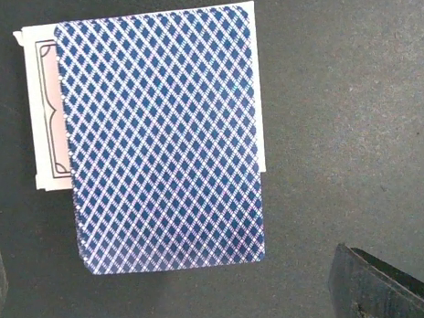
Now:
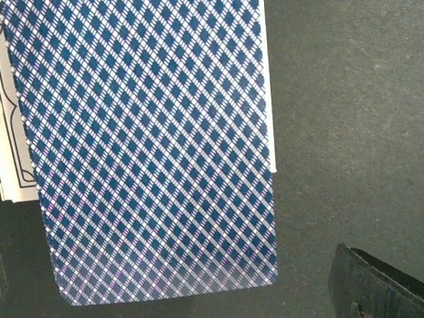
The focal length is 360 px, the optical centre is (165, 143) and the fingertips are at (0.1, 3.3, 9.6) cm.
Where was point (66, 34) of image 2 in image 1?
[103, 52]
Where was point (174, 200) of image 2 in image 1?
[181, 185]
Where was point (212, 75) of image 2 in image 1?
[213, 86]
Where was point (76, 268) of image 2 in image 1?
[99, 241]
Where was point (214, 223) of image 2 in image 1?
[213, 206]
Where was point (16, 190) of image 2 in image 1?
[50, 180]
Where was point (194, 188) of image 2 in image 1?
[197, 176]
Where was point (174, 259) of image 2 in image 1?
[180, 235]
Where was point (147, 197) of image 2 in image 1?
[160, 182]
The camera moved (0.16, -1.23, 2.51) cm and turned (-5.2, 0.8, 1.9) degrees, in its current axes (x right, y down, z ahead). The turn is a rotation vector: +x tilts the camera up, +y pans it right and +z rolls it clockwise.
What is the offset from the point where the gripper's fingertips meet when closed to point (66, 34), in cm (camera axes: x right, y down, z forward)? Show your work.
In image 1: (103, 52)
Lens distortion: small
With the camera's turn undone = (103, 52) rotated by (5.2, -0.8, -1.9) degrees = (92, 18)
Parallax in x = 92 - 66 = 26 px
Pixels from centre = 92 - 165 = -73 px
Depth = (focal length * move right - pixels from centre * move ahead) / parallax = (360 * 0.16 - (-73) * 2.51) / 26 = (57.6 - (-183.23)) / 26 = 240.83 / 26 = 9.3 cm
Right of the camera = (x - centre x) * depth / focal length = (66 - 165) * 9.3 / 360 = -2.6 cm
Down from the camera = (y - centre y) * depth / focal length = (34 - 143) * 9.3 / 360 = -2.8 cm
From the fingertips = (right, down, depth) - fingertips = (-2.6, -2.8, 9.3) - (0.1, 3.3, 9.6) = (-2.7, -6.1, -0.3) cm
Between the fingers? no
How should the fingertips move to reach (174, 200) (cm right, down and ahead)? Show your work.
In image 1: (181, 185)
Lens distortion: small
With the camera's turn undone = (181, 185) rotated by (5.2, -0.8, -1.9) degrees = (177, 152)
Parallax in y = 152 - 200 = -48 px
Pixels from centre = 152 - 143 = 9 px
Depth = (focal length * move down - pixels from centre * move ahead) / parallax = (360 * (-1.23) - 9 * 2.51) / (-48) = (-442.8 - 22.59) / (-48) = -465.39 / (-48) = 9.7 cm
Right of the camera = (x - centre x) * depth / focal length = (174 - 165) * 9.7 / 360 = 0.2 cm
Down from the camera = (y - centre y) * depth / focal length = (200 - 143) * 9.7 / 360 = 1.5 cm
From the fingertips = (right, down, depth) - fingertips = (0.2, 1.5, 9.7) - (0.1, 3.3, 9.6) = (0.1, -1.8, 0.1) cm
Between the fingers? maybe
